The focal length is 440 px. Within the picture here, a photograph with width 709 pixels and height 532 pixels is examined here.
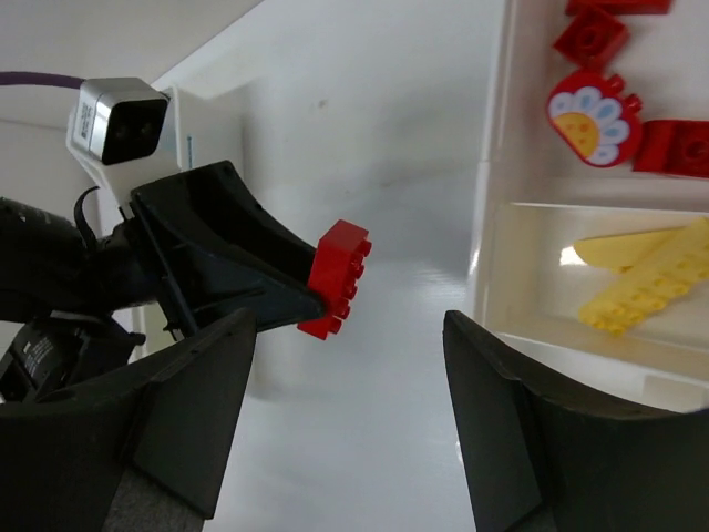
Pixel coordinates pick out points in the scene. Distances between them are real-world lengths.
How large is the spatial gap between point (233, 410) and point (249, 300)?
0.424ft

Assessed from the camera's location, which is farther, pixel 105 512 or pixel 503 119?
pixel 503 119

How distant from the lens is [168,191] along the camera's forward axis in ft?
0.81

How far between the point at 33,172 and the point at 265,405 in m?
0.60

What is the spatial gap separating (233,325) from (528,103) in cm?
25.1

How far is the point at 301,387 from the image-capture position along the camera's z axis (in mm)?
503

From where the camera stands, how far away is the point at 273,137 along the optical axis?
50.4 cm

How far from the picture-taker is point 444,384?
0.39 m

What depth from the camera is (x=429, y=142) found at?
382 mm

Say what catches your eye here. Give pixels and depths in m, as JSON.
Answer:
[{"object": "yellow bars", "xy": [654, 290], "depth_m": 0.257}]

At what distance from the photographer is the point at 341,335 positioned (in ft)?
1.51

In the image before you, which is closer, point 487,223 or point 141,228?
point 141,228

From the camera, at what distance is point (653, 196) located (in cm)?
28.1

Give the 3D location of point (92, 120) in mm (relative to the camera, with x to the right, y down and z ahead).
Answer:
(-148, -77, 234)

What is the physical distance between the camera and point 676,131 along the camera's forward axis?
0.26 meters

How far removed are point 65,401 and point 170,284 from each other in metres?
0.19

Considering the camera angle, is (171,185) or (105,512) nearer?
(105,512)

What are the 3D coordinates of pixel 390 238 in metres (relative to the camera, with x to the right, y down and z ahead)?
(0.025, -0.023, 0.414)
